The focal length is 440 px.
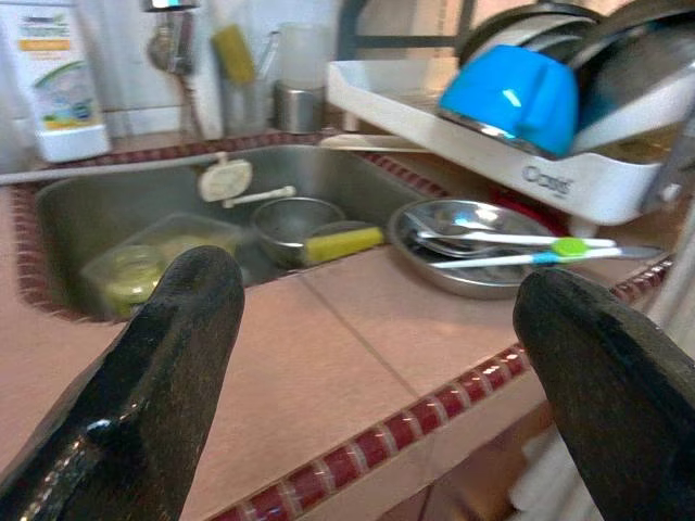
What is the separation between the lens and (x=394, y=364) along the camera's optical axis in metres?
0.279

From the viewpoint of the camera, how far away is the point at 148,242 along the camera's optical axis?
0.575 meters

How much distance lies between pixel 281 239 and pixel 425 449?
0.426m

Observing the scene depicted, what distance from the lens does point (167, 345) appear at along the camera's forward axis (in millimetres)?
65

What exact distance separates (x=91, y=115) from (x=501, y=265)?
0.485m

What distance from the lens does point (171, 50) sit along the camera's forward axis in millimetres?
527

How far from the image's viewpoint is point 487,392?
27.5 centimetres

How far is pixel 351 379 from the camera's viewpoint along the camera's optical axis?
0.871ft

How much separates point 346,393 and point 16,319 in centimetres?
22.9

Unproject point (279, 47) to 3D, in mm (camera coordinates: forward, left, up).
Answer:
(639, 104, 312)

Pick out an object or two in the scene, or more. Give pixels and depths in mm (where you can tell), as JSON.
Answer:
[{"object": "green-and-blue handled utensil", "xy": [569, 249], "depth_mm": 339}, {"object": "yellow sponge", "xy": [342, 240], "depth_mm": 528}, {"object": "small steel bowl", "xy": [285, 223], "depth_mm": 658}, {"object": "clear plastic tub", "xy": [147, 255]}, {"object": "white plastic drying rack", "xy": [489, 140], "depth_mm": 430}]

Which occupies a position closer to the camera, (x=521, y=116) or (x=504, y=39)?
(x=521, y=116)

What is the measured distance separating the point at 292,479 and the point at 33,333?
201mm

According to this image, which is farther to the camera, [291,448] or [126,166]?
[126,166]

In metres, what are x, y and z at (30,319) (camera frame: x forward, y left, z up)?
(0.293, 0.216, -0.040)

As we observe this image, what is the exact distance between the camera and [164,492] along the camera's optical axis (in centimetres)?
6.4

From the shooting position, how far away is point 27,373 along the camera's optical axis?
25.5cm

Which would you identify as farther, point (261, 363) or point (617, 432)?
point (261, 363)
